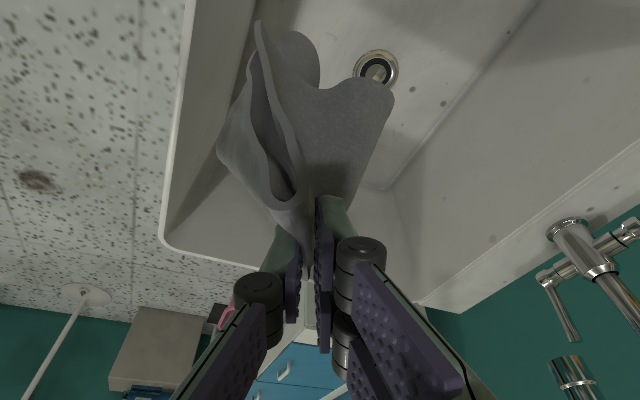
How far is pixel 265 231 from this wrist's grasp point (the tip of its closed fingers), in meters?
0.433

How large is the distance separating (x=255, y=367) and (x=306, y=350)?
0.937 metres

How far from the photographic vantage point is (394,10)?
20.20 inches

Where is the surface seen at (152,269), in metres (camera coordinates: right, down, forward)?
(-1.114, 0.462, 1.979)

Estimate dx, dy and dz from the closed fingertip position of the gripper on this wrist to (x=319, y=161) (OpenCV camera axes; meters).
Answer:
(0.004, -0.048, 0.055)

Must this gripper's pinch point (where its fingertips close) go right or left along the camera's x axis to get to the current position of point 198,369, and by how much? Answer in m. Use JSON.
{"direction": "left", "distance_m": 0.021}

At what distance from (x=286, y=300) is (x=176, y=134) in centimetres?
28.5

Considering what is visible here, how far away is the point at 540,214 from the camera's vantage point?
419 mm

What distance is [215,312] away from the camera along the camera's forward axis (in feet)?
7.816

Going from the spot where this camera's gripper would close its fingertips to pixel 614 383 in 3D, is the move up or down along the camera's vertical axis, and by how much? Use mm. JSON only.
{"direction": "down", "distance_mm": 350}

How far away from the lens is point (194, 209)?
515mm

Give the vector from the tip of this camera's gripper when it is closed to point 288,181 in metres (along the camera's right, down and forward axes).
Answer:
(-0.012, -0.034, 0.032)

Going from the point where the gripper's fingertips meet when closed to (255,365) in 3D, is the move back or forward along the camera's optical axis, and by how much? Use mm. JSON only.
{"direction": "back", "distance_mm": 50}

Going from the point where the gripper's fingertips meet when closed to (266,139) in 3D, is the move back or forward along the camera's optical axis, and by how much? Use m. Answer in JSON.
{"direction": "forward", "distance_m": 0.036}

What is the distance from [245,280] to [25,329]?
3159 mm

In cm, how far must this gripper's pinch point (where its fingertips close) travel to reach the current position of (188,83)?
25.2

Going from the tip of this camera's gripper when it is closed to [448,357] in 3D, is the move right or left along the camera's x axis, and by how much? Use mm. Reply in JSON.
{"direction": "right", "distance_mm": 27}

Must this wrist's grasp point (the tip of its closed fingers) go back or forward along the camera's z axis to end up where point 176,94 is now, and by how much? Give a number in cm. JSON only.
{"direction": "forward", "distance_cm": 16.3}

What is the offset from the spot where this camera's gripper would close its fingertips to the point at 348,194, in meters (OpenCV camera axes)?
(0.022, -0.027, 0.048)

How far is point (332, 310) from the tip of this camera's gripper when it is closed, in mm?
27
